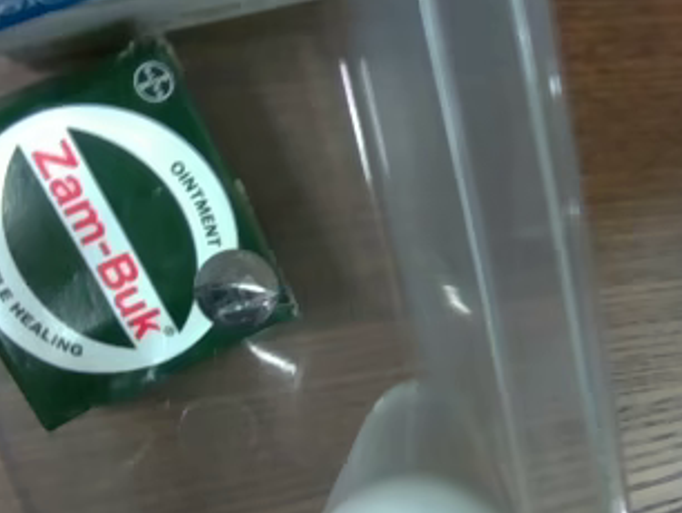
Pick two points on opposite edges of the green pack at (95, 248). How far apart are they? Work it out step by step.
Actual span ~ 6.3 cm
Endpoints: (20, 95), (159, 377)
Span in pixels = sqrt((159 - 20)**2 + (377 - 95)**2) = 314 px
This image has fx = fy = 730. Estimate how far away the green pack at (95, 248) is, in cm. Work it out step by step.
Distance = focal length * actual span / span in pixels = 730 * 6.3 / 314 = 14.6 cm
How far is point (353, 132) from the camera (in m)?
0.188
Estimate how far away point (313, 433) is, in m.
0.200
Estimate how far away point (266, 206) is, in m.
0.187
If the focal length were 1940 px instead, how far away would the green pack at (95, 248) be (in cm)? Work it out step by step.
Distance = focal length * actual span / span in pixels = 1940 * 6.3 / 314 = 38.9 cm
